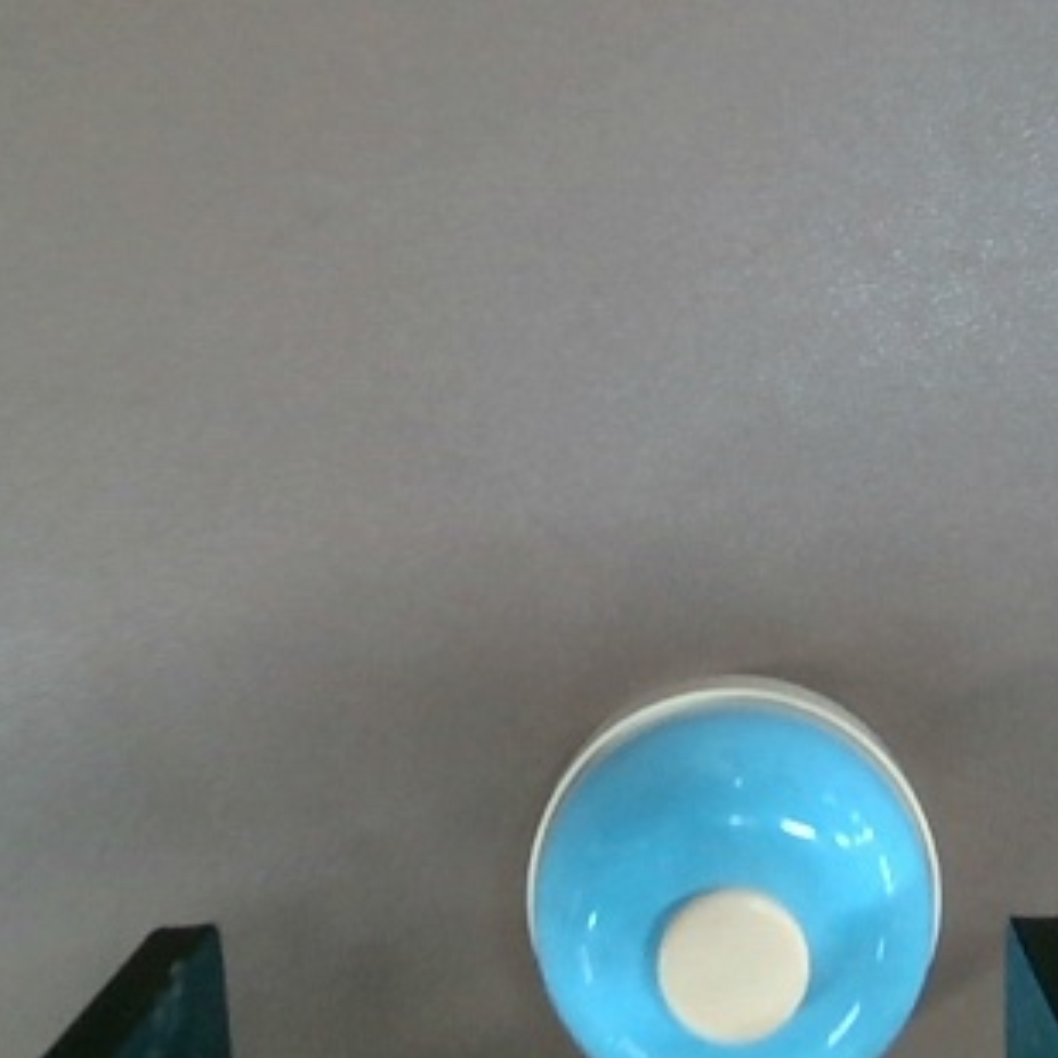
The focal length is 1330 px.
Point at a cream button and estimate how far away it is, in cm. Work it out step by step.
Location: (731, 956)
Edge pixels: (677, 910), (786, 1019)
Size in the image = √((786 - 677)² + (1019 - 910)²) = 154 px
True size ≈ 2.0 cm
Distance from the camera = focal length · true size / size in the image = 1330 · 2.0 / 154 = 17.3 cm
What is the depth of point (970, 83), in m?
0.214
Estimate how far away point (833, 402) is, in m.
0.215
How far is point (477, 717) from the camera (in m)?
0.217
